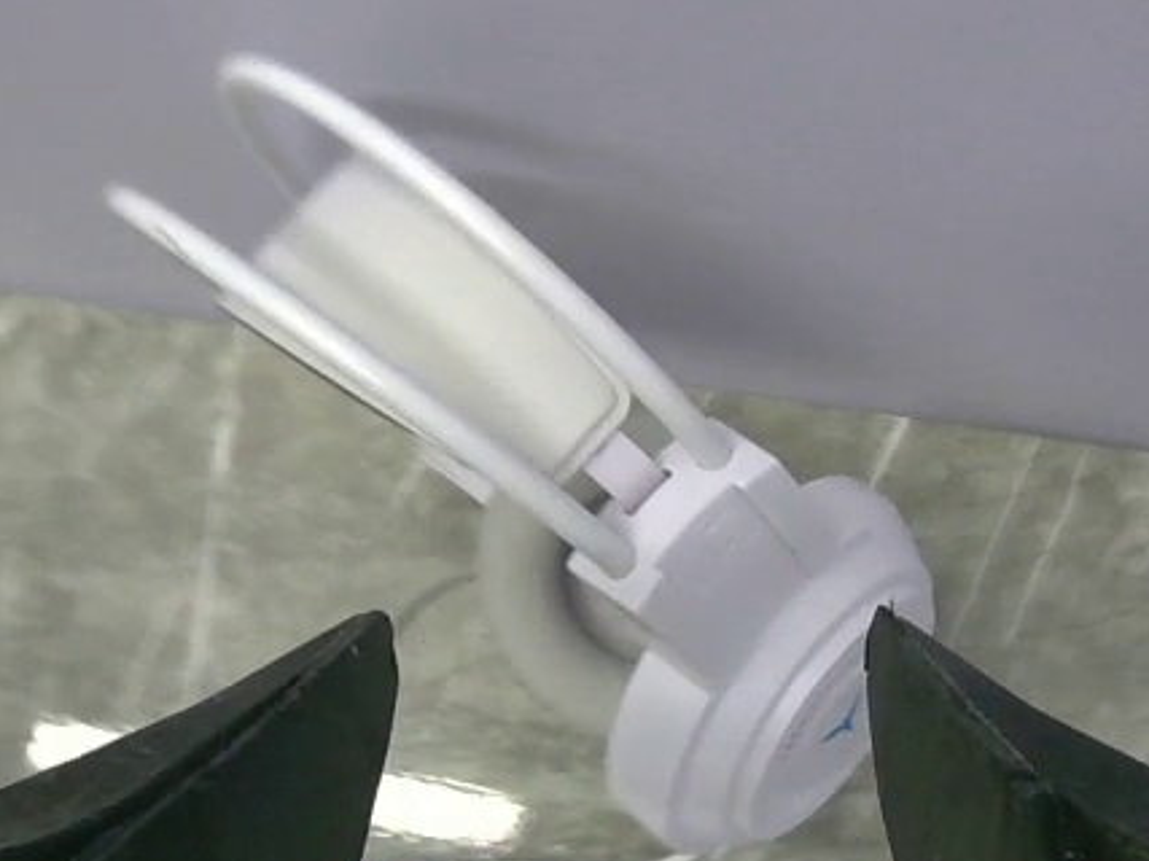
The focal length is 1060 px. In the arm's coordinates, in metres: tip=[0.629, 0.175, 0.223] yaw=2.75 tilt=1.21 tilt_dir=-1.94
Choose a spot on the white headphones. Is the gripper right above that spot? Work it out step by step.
White headphones: at (698, 633)
Going straight down, the gripper lands at: (657, 715)
Error right in the picture: about 0.009 m
Error up in the picture: about 0.013 m
Picture right, in the arm's axes = (cos(yaw), sin(yaw)) = (cos(2.75), sin(2.75)) = (-0.924, 0.382)
Picture up, in the arm's axes = (-sin(yaw), cos(yaw)) = (-0.382, -0.924)
Move = error right * picture right + error up * picture up = 0.009 * (-0.924, 0.382) + 0.013 * (-0.382, -0.924) = (-0.013, -0.009) m
New position = tip + move = (0.629, 0.175) + (-0.013, -0.009) = (0.616, 0.166) m
Length of the move = sqrt((-0.013)^2 + (-0.009)^2) = 0.016 m
Lined up (within 0.02 m)? 0.016 < 0.02, so yes
